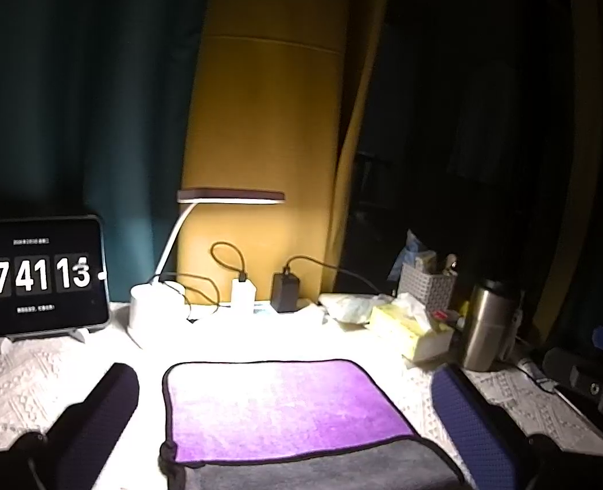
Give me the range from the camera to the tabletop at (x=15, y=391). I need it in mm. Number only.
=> 297
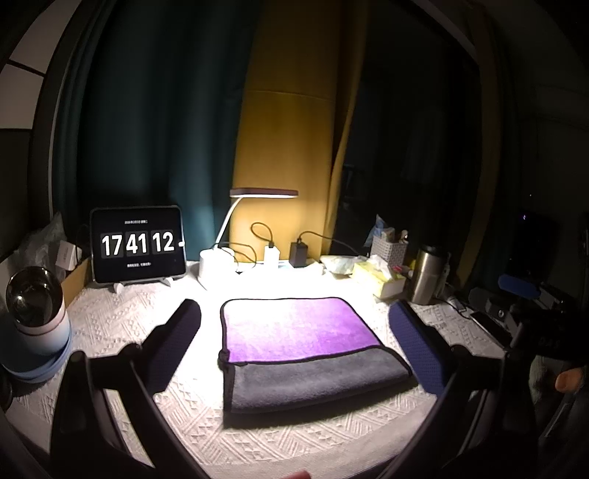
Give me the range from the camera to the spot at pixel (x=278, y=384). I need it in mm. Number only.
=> 276
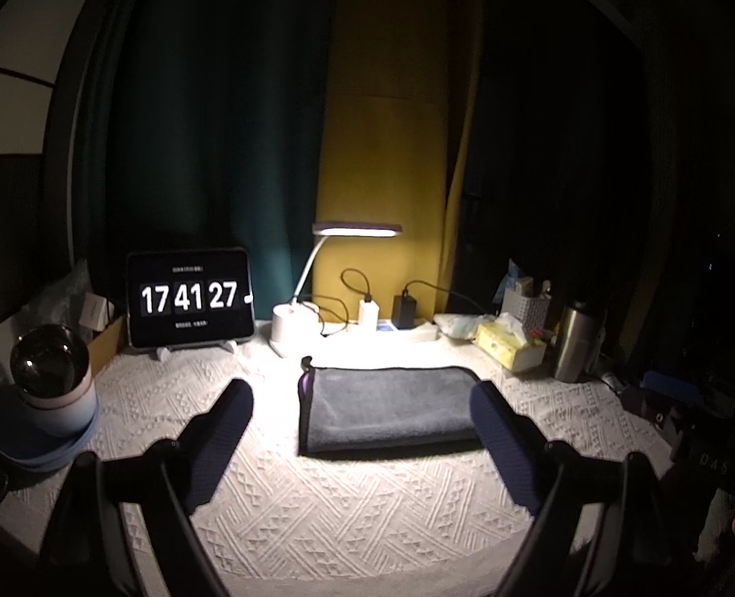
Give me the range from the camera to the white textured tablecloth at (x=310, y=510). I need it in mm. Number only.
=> 259
